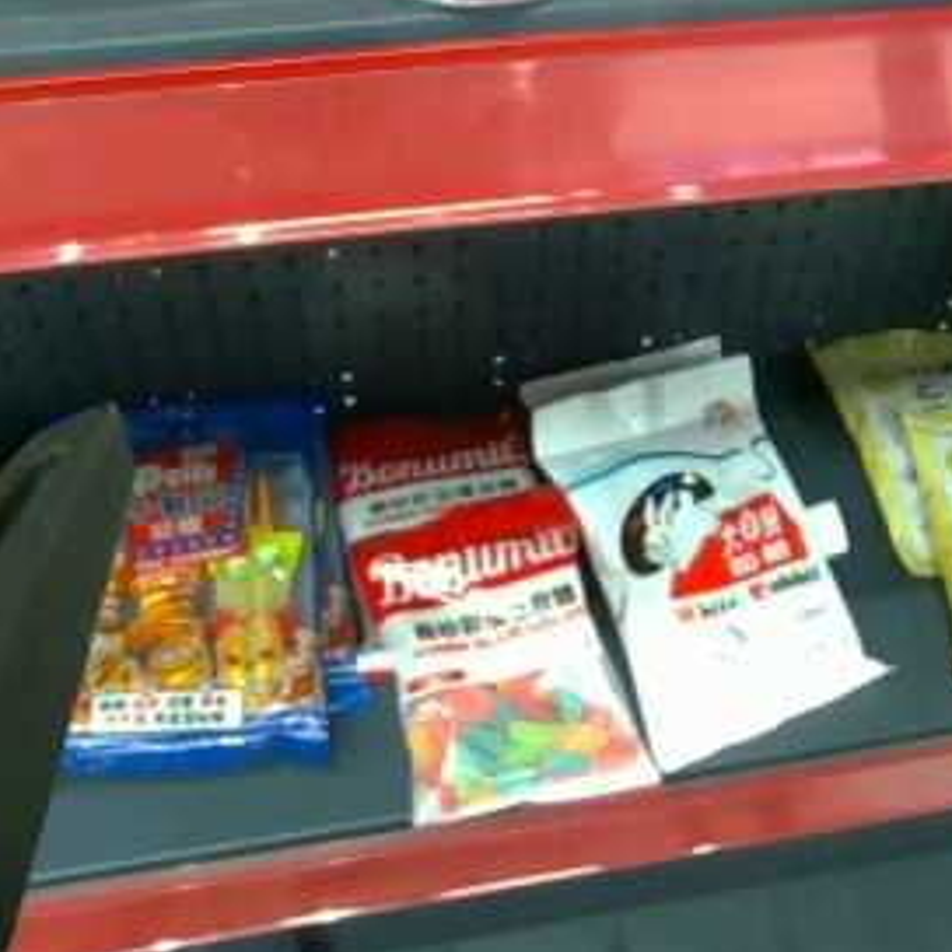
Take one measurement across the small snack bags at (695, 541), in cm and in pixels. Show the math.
Physical size: about 12.4 cm
Edges: (600, 580), (798, 500)
Size in the image = sqrt((798 - 600)^2 + (580 - 500)^2) = 214 px
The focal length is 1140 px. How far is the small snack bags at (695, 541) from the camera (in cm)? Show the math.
Depth = focal length * physical size / size in the image = 1140 * 12.4 / 214 = 66.1 cm
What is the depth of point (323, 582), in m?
0.634
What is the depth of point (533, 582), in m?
0.611
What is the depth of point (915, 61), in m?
0.262
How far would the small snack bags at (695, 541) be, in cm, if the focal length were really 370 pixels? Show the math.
Depth = focal length * physical size / size in the image = 370 * 12.4 / 214 = 21.4 cm
